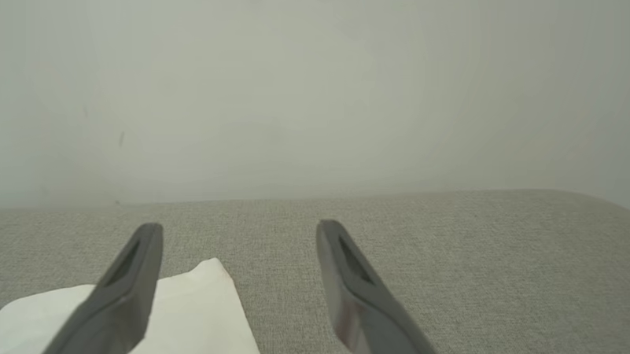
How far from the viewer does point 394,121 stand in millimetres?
448

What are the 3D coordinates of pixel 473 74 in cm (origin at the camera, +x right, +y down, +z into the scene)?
(16.0, -10.4, 43.5)

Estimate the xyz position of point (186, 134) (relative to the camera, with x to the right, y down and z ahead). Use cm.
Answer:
(-14.4, -5.0, 42.7)

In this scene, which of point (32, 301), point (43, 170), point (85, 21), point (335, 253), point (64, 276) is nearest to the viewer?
point (335, 253)

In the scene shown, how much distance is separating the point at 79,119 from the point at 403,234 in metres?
0.36

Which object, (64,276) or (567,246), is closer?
(64,276)

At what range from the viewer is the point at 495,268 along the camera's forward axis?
258mm

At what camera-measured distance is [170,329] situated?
0.19 m

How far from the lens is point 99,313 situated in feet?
0.23

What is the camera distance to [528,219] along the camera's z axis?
0.32 m

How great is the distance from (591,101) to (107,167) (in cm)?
54.7

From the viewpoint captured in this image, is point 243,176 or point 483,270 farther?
point 243,176

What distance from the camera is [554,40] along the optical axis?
428 mm

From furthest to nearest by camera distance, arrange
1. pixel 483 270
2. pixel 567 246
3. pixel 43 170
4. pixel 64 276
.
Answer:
pixel 43 170 > pixel 567 246 > pixel 483 270 > pixel 64 276

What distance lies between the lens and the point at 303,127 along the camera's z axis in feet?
1.44

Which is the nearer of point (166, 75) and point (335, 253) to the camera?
point (335, 253)

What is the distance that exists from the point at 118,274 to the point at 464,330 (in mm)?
189

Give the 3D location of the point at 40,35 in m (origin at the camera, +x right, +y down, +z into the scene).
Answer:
(-0.273, -0.144, 0.361)

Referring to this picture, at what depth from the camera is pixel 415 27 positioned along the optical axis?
1.333 feet

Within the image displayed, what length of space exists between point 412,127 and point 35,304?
0.40 meters

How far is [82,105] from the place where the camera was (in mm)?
398

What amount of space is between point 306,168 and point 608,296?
0.30 m

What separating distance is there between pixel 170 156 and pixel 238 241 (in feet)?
0.71
